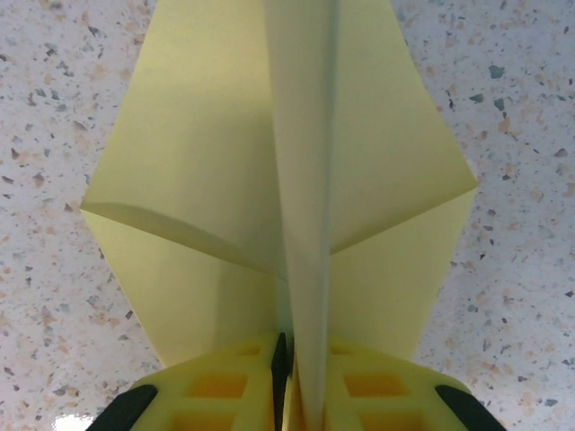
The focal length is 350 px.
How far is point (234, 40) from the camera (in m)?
0.090
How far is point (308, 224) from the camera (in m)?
0.095
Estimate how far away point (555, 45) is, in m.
0.096
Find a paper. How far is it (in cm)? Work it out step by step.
Pixel: (282, 141)
Endpoints: (114, 128), (450, 254)
Span in the image = sqrt((450 - 114)^2 + (254 - 128)^2) = 359 px
True span: about 9.5 cm
Distance = focal length * true span / span in the image = 350 * 9.5 / 359 = 9.3 cm
